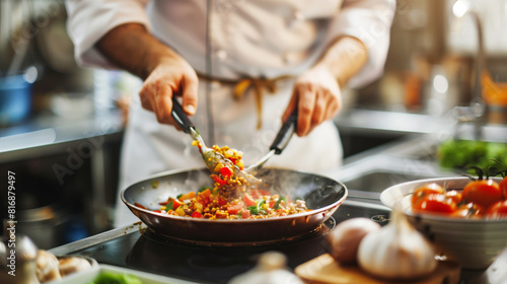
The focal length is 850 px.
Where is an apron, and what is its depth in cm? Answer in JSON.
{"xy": [228, 132], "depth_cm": 154.0}
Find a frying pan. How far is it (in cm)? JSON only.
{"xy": [236, 228], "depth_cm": 100.3}
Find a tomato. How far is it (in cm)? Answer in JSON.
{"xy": [435, 204], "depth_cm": 96.2}
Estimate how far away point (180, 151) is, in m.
1.551
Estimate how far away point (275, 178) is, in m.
1.245
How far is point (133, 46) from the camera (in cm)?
135.2
